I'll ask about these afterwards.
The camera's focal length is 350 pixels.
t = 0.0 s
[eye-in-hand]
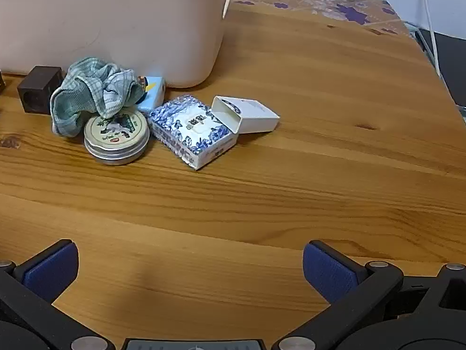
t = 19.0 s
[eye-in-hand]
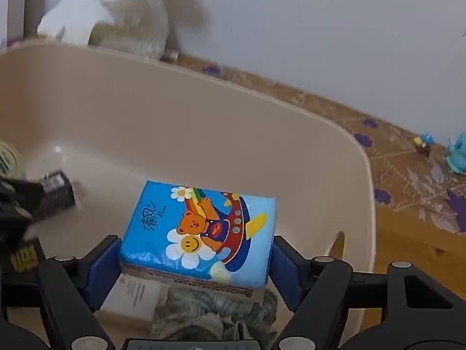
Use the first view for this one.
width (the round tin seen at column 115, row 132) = 54 mm.
